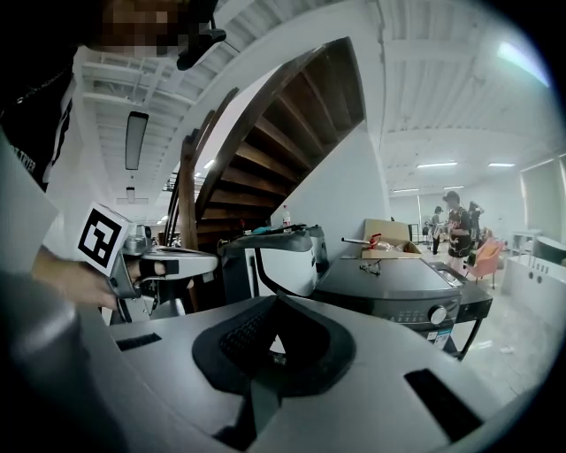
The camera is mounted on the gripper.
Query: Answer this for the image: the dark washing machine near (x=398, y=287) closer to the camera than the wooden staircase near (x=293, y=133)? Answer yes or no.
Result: Yes
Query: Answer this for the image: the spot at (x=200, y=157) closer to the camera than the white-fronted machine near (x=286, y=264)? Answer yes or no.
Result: No
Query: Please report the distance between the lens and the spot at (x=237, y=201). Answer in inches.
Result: 61.3
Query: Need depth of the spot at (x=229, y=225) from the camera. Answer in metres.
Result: 1.977
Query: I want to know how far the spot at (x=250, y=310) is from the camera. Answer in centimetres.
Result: 8.0
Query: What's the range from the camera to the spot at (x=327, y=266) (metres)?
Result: 1.658
